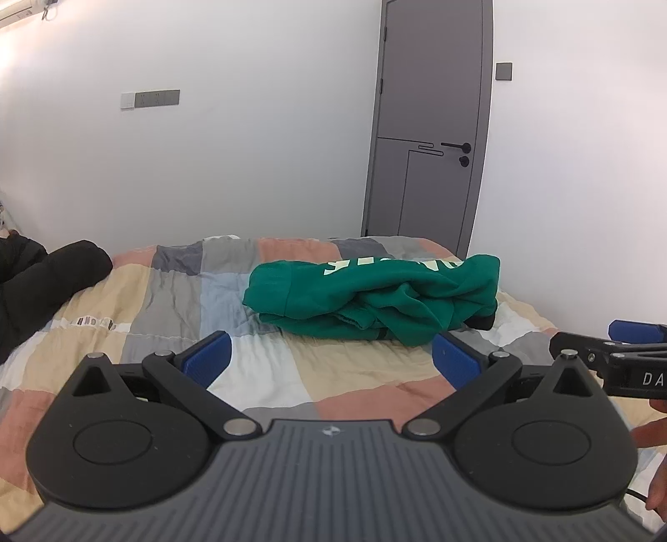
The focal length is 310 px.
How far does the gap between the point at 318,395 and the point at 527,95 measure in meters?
1.424

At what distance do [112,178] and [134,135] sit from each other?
29.4 centimetres

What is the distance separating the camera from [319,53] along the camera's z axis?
178.7 centimetres

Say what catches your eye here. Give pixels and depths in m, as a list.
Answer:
- bed (292,375): 0.486 m

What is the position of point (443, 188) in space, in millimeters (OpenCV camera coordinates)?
(623, -421, 1659)

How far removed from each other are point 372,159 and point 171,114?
4.806ft

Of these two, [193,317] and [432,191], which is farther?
[432,191]

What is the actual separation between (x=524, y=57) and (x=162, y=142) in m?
2.007

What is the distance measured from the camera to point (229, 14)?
56.14 inches

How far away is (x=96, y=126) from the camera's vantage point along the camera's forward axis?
133.5 centimetres

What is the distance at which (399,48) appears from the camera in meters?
1.756

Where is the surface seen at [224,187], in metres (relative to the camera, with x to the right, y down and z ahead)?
(-0.695, -0.483, 1.874)

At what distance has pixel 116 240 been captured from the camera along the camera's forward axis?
1655 mm

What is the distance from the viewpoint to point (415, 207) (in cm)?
191.0

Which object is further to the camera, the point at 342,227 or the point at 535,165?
the point at 342,227

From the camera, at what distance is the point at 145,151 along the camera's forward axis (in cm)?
155.6

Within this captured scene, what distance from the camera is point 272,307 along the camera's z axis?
58.7 centimetres

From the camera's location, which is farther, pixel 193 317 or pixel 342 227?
pixel 342 227
